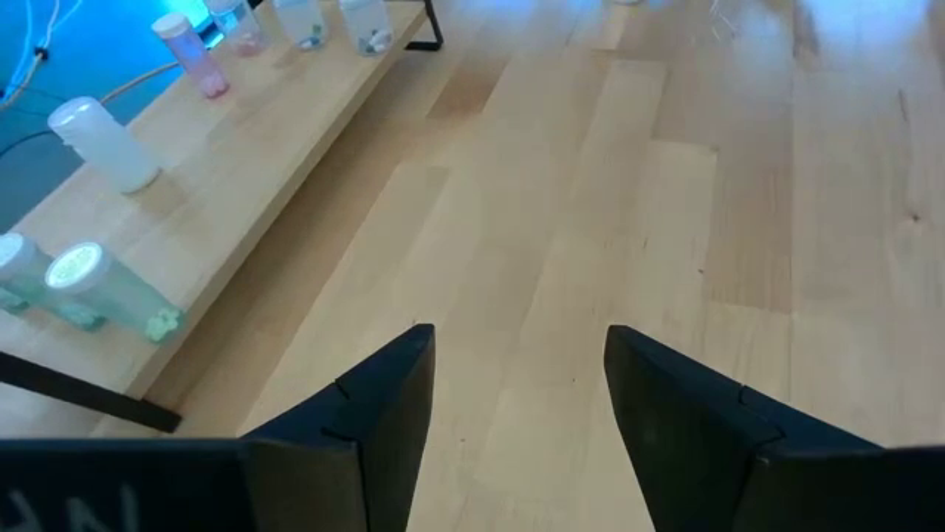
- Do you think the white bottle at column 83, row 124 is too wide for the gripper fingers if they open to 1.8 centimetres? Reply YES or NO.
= YES
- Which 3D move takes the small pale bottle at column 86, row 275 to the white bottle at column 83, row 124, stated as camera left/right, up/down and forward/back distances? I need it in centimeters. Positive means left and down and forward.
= (7.9, -9.9, 9.3)
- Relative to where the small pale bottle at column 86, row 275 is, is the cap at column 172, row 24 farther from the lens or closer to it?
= farther
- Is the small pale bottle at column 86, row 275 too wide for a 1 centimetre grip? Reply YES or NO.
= YES
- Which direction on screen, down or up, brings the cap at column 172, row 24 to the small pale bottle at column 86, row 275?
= down
